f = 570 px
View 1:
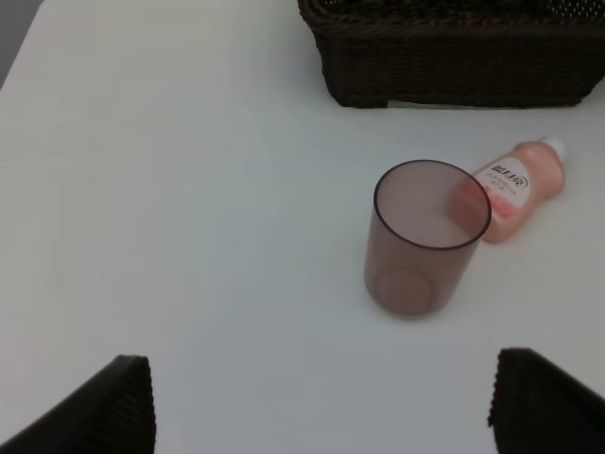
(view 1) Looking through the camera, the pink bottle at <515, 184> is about 17 inches away.
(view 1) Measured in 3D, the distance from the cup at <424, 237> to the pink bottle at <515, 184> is 4 inches.
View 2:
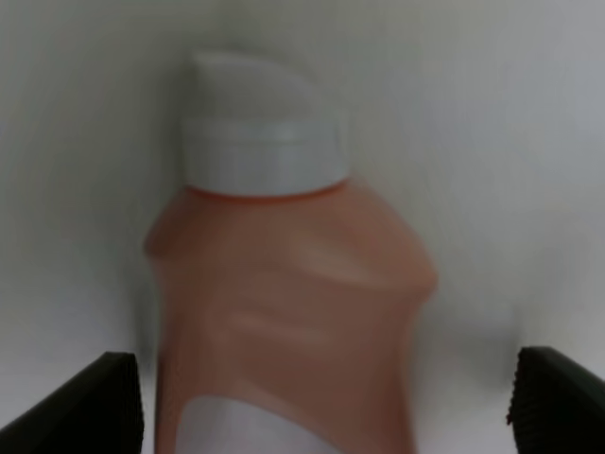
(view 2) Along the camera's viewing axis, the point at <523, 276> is 5 inches out.
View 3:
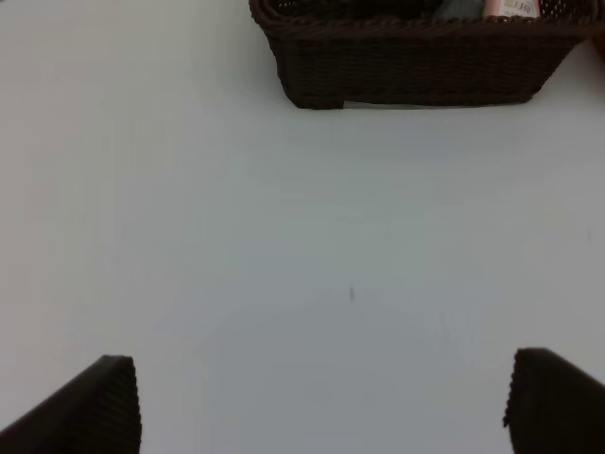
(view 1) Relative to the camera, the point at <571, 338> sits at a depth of 15 inches.
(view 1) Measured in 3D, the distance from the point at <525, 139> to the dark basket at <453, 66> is 4 inches.
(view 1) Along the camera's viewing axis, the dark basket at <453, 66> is 19 inches out.
